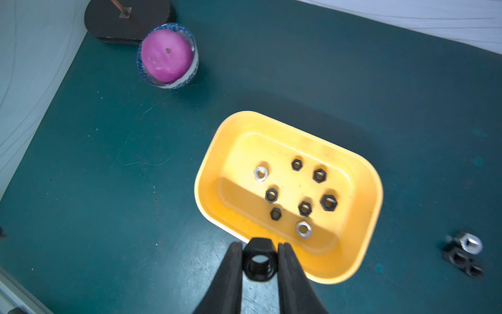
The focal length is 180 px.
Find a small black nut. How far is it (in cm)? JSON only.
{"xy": [319, 173], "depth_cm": 30.3}
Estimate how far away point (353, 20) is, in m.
0.35
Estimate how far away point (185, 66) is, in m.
0.30
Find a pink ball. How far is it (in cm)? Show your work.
Location: (166, 51)
Edges: (148, 71), (183, 38)
Apparent size = sqrt((183 - 148)^2 + (71 - 38)^2) = 48 px
True size: about 8.0 cm
Depth = focal length * true size / apparent size = 180 * 8.0 / 48 = 30.0 cm
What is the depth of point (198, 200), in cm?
25.6
